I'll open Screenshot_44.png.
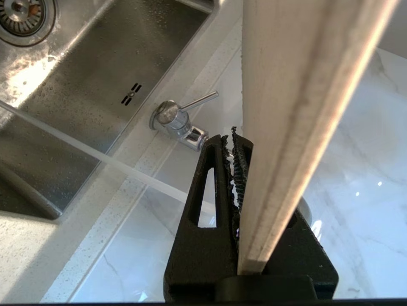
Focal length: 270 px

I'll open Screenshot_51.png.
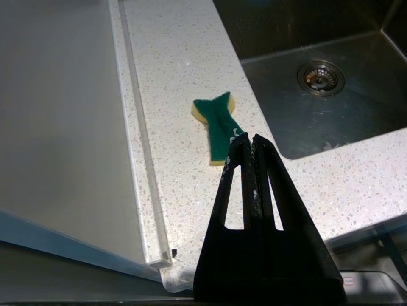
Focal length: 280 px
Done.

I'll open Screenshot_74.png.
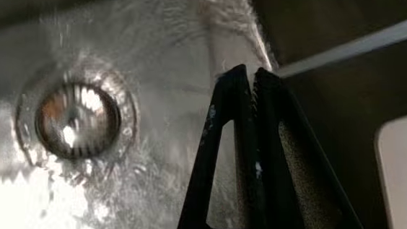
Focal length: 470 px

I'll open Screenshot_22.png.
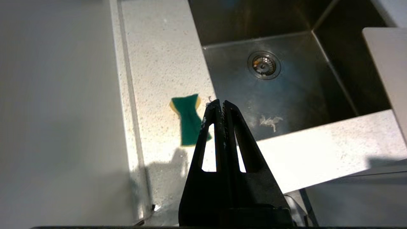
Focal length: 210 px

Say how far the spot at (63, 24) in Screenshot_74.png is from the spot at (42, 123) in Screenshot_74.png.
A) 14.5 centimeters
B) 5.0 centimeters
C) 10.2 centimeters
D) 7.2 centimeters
C)
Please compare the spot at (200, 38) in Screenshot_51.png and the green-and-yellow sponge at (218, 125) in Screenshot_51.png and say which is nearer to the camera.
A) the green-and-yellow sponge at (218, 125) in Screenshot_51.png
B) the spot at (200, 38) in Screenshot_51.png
A)
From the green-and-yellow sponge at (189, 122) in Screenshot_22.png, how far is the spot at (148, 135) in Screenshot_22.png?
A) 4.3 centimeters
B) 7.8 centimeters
B)
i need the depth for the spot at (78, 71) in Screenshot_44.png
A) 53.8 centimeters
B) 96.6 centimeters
A)
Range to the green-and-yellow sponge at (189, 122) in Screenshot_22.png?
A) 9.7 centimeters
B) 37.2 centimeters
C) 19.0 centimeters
B)
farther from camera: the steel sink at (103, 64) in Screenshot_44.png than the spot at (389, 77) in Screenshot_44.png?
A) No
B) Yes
A)
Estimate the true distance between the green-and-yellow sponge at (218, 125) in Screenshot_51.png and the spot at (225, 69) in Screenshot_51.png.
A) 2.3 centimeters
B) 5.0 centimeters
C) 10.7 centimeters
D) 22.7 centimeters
C)
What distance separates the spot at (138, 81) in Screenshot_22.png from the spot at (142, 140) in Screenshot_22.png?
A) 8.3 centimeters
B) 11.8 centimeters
B)
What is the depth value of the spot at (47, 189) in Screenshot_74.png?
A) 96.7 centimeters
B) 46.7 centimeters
B)
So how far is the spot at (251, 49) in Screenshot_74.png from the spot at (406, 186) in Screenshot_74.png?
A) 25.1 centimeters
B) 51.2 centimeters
A)
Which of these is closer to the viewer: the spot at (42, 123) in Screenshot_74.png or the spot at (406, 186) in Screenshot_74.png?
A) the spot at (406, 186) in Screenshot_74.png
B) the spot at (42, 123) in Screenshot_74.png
A)
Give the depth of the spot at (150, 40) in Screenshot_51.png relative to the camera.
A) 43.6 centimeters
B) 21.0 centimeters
A)
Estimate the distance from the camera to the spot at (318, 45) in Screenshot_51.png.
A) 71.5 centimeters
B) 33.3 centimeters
A)
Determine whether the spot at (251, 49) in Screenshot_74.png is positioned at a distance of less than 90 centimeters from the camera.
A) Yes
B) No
A)
